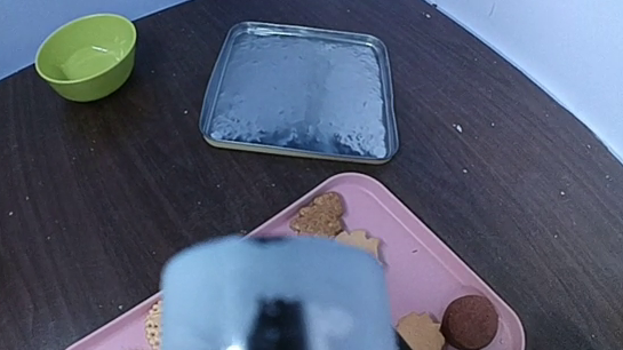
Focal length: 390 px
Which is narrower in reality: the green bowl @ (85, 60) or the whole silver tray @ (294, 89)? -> the green bowl
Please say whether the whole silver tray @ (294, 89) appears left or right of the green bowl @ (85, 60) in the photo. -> right
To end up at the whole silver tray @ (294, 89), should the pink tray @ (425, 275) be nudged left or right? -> left
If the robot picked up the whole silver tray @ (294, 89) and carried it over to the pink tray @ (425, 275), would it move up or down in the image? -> down
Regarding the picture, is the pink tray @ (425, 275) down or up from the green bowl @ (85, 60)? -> down
